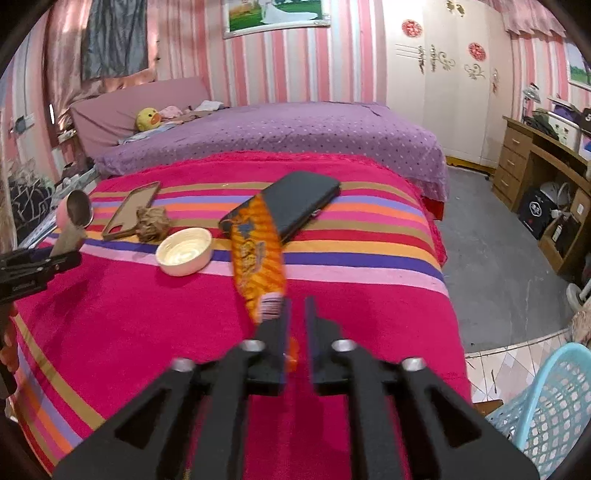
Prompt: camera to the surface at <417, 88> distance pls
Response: 1579 mm.

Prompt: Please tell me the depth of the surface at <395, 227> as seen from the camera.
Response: 235 mm.

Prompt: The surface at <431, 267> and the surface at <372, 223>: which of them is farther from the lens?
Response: The surface at <372, 223>.

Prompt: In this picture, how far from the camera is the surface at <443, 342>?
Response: 133 mm.

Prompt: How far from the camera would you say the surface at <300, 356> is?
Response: 135 mm.

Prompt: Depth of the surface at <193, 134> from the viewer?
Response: 1026 mm.

